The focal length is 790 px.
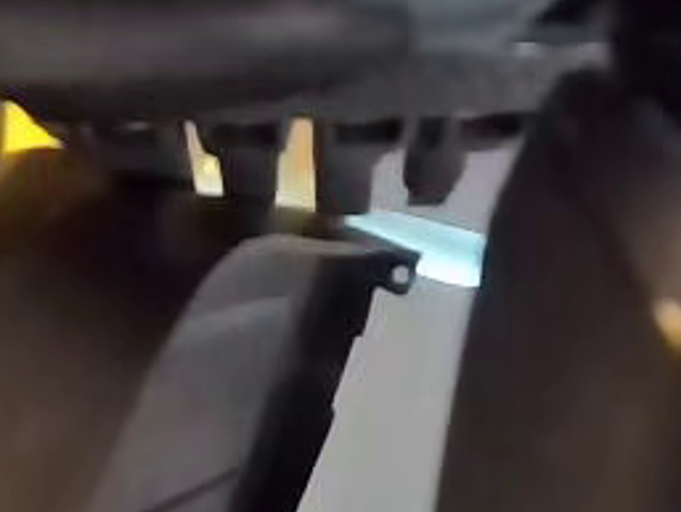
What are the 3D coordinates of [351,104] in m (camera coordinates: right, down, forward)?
(0.001, -0.013, 0.070)

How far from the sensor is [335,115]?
0.08 m

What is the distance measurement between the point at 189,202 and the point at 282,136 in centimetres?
2.5

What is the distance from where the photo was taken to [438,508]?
7.2cm

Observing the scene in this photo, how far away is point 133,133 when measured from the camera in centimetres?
10.9

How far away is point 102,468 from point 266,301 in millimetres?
134

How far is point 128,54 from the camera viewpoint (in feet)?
0.18

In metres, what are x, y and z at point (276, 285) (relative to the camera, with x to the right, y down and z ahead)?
(-0.018, 0.008, 0.224)

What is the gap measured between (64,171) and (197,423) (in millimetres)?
109

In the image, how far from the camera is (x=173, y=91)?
65 millimetres

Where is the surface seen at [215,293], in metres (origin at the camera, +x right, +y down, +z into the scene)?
(-0.030, 0.009, 0.188)

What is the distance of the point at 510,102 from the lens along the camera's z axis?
0.07 meters

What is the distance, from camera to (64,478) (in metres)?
0.09

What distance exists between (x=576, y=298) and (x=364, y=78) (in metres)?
0.02

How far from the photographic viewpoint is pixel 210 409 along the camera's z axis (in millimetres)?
211

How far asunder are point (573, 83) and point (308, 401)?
22.9 cm

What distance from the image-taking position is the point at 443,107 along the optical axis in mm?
72

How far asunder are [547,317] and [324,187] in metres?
0.09
